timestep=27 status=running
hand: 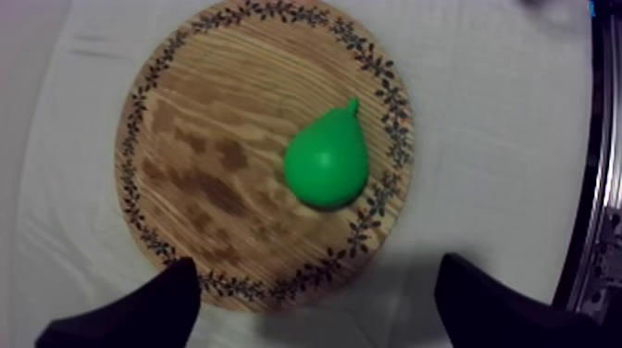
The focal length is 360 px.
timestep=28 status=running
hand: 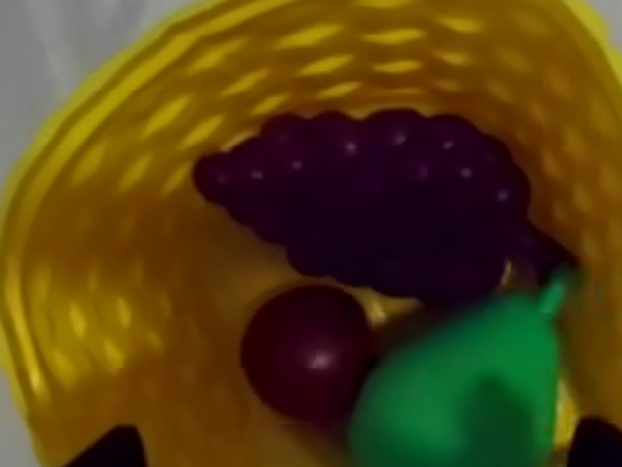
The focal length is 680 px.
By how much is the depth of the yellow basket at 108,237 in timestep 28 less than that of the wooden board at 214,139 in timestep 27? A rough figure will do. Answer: 15 centimeters
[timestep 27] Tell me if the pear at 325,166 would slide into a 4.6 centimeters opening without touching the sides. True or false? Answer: false
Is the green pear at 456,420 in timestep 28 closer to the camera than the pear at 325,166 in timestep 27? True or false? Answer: true
